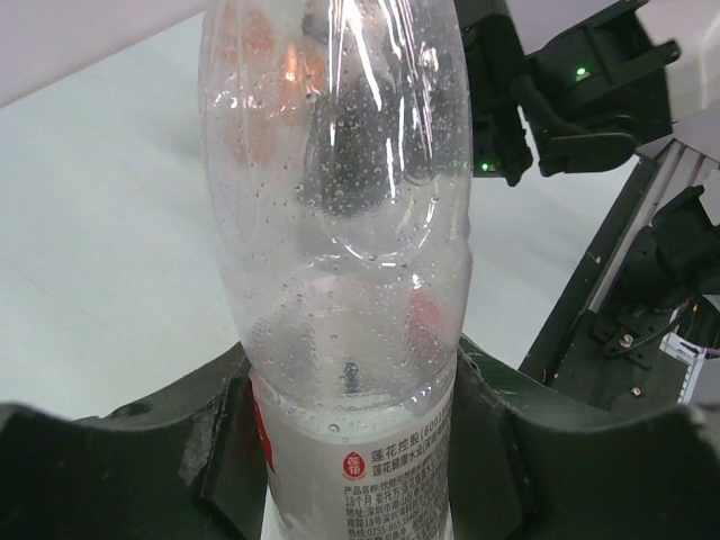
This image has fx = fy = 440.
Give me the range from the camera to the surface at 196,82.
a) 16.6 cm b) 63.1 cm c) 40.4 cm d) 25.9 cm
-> b
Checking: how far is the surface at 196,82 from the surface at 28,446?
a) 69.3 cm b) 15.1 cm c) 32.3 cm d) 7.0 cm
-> a
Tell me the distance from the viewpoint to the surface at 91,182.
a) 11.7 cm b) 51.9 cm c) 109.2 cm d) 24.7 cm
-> b
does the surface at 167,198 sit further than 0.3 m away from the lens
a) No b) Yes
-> b
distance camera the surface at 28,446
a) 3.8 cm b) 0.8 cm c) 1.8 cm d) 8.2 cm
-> a
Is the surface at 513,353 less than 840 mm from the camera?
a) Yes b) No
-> a
